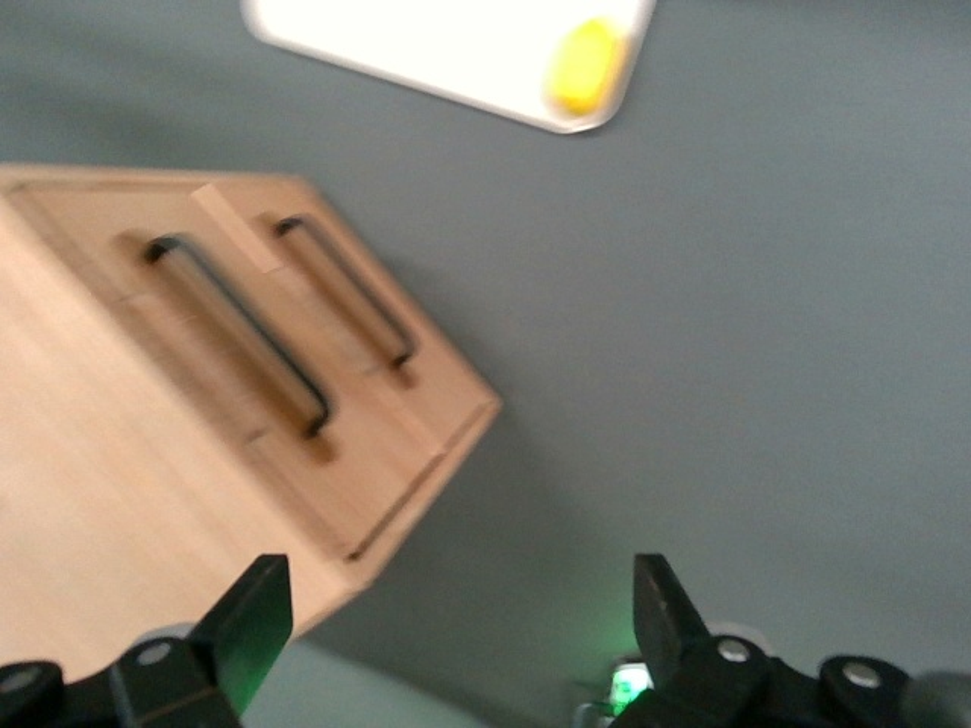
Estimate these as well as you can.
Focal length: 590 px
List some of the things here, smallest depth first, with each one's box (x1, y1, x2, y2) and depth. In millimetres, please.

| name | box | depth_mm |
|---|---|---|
| wooden drawer cabinet | [0, 167, 499, 676] | 364 |
| yellow block | [546, 18, 627, 117] | 522 |
| white tray | [241, 0, 654, 133] | 551 |

